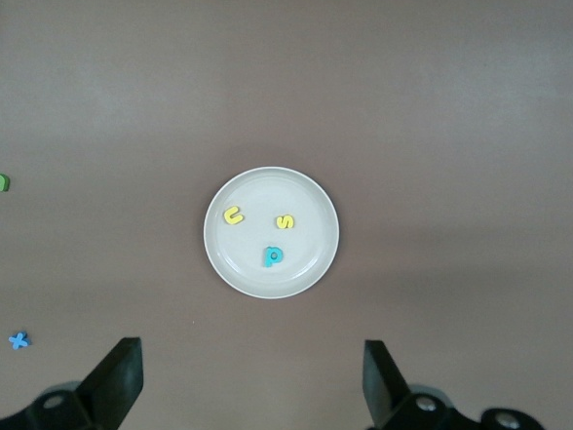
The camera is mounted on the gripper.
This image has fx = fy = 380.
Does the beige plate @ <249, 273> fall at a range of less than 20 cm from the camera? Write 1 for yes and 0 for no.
0
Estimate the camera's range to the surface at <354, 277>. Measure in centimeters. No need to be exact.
It's 59 cm away.
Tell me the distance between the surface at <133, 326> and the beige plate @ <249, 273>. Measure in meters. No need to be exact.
About 0.21 m apart.
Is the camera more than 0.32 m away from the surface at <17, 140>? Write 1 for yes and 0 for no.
1
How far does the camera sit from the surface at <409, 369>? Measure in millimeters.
616 mm.
